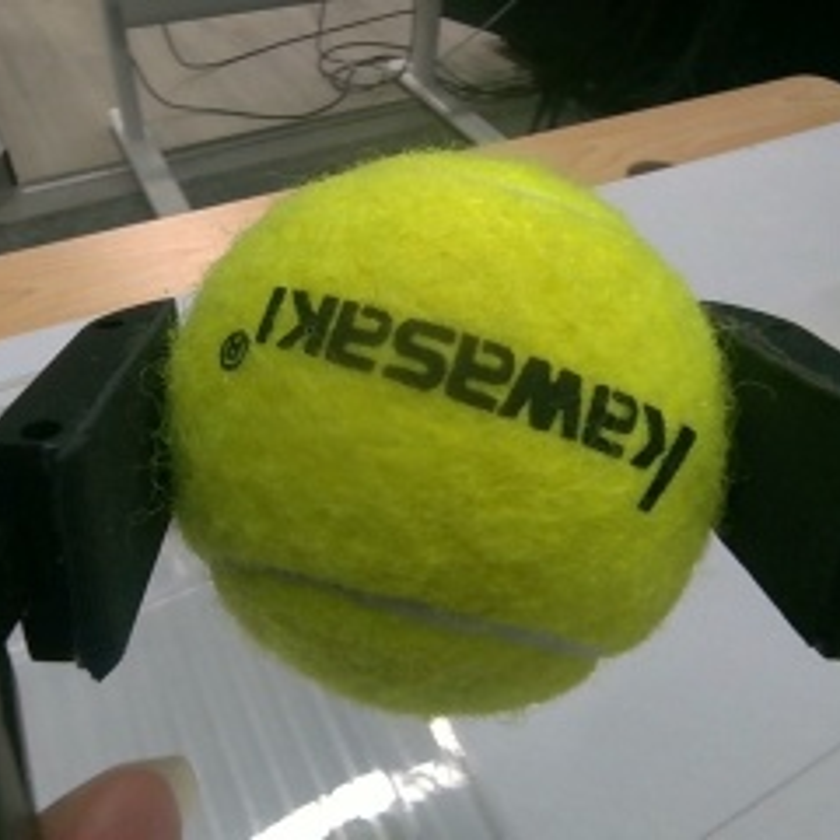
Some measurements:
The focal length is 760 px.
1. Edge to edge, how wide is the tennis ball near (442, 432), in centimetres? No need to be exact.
Best guess: 7 centimetres.
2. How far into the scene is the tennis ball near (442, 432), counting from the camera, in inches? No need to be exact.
It's roughly 3 inches from the lens.
